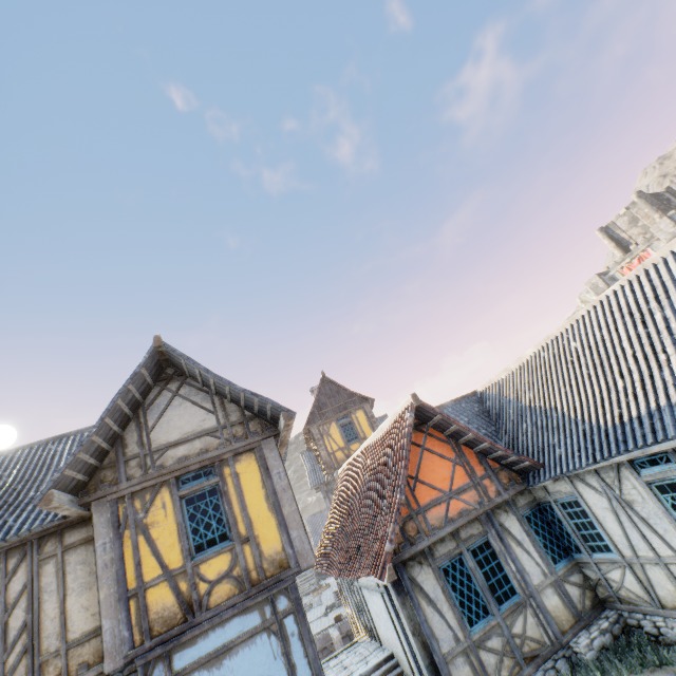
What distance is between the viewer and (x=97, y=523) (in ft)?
23.3

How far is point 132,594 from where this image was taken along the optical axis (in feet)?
21.7

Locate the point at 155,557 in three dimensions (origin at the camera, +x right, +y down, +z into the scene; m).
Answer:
(-3.76, 4.52, 6.98)

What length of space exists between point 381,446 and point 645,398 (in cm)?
607

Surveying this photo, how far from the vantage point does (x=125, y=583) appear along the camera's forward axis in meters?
6.66

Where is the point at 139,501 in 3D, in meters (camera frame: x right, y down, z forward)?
(-4.38, 3.61, 7.47)

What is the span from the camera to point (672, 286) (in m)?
6.57

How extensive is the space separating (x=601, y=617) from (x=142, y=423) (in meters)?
11.6

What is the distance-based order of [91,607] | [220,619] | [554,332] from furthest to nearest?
[554,332] → [91,607] → [220,619]

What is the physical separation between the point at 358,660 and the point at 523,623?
428 centimetres

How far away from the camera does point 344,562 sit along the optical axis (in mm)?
9234

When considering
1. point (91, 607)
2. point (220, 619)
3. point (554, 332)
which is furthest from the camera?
point (554, 332)

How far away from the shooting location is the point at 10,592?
6.93 m

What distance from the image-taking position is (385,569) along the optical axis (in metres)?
6.43

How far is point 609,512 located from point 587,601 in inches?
97.8

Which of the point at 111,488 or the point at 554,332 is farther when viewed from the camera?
the point at 554,332

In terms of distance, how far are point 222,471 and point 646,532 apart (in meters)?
9.06

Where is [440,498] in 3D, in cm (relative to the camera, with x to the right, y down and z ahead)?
(244, 379, 800)

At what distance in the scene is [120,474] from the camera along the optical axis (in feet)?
24.9

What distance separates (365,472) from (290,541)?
11.8 ft

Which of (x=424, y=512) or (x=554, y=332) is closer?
(x=424, y=512)

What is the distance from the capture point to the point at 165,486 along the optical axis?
7719 mm

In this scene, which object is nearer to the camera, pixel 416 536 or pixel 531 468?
pixel 416 536
